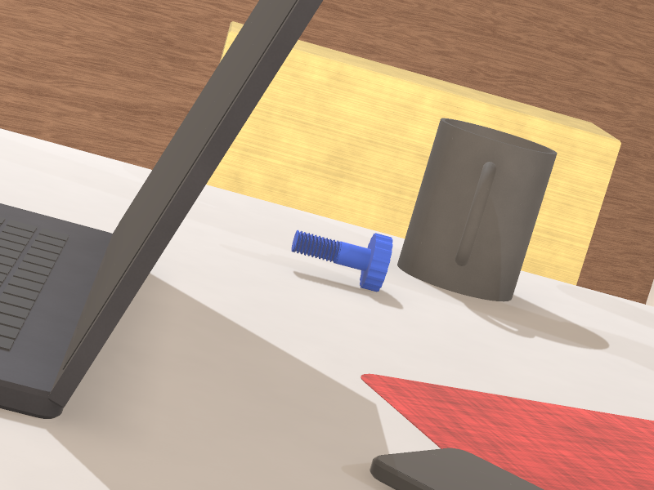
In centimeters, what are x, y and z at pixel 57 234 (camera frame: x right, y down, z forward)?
(-15.6, -0.6, 100.4)

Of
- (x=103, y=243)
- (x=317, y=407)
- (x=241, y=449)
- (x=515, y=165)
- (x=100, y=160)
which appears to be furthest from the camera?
(x=100, y=160)

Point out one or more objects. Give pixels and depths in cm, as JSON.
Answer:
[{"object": "mug", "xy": [476, 210], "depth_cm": 120.4}]

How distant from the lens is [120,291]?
0.70m

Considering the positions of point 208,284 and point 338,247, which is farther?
point 338,247

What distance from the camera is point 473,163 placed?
1.24m

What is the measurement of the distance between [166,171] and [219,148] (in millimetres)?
178

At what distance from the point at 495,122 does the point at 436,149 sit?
239.1 centimetres

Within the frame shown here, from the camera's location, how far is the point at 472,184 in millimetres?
1238

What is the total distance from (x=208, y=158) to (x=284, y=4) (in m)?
0.10

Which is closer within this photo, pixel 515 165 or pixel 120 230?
pixel 120 230

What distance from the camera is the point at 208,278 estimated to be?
41.88 inches

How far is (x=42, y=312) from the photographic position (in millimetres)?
832

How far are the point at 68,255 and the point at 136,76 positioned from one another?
11.202ft

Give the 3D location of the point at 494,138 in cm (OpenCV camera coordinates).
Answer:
(12.7, -8.1, 131.7)

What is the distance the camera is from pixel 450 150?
1.25 m

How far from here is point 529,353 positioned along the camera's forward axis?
44.00 inches

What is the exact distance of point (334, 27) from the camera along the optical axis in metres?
4.61
